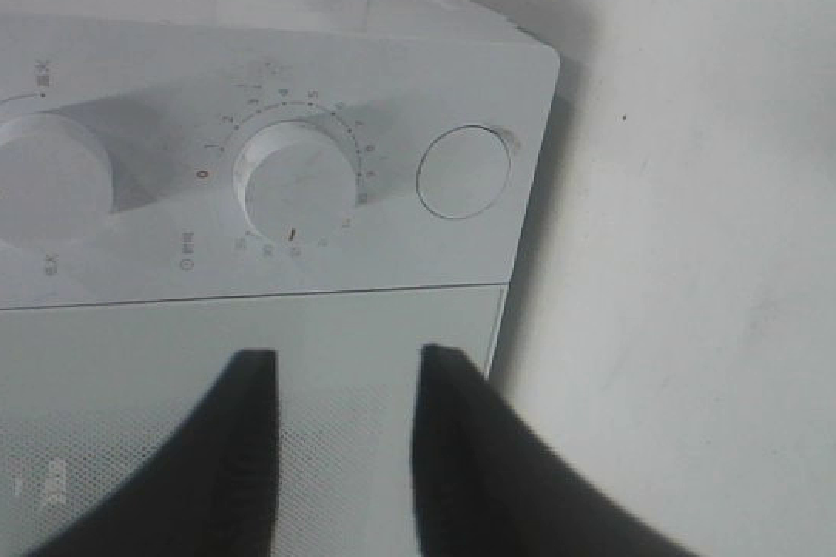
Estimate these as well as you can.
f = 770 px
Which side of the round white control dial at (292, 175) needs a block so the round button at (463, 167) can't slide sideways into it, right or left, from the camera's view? Right.
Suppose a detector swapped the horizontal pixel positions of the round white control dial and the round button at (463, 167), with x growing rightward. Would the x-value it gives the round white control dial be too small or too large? Too large.
